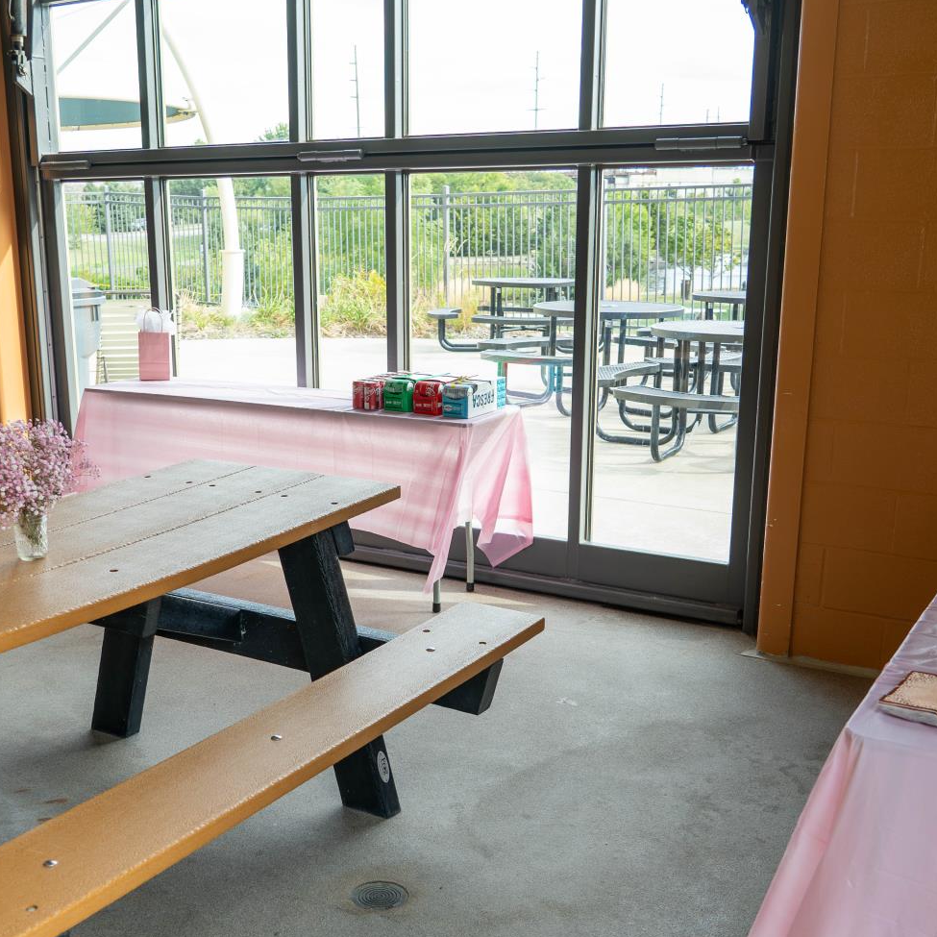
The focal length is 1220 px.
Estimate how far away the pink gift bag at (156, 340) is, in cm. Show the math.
Edges: (155, 307), (155, 381)
Actual size ~ 28.0 cm
Apparent size = 381 - 307 = 74 px
Depth = focal length * actual size / apparent size = 1220 * 28.0 / 74 = 461.6 cm
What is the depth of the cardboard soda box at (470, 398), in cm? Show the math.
Edges: (441, 398), (498, 398)
Actual size ~ 18.0 cm
Apparent size = 498 - 441 = 57 px
Depth = focal length * actual size / apparent size = 1220 * 18.0 / 57 = 385.3 cm
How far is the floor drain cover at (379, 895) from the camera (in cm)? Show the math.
Edges: (350, 895), (408, 895)
Actual size ~ 11.4 cm
Apparent size = 408 - 350 = 58 px
Depth = focal length * actual size / apparent size = 1220 * 11.4 / 58 = 239.8 cm
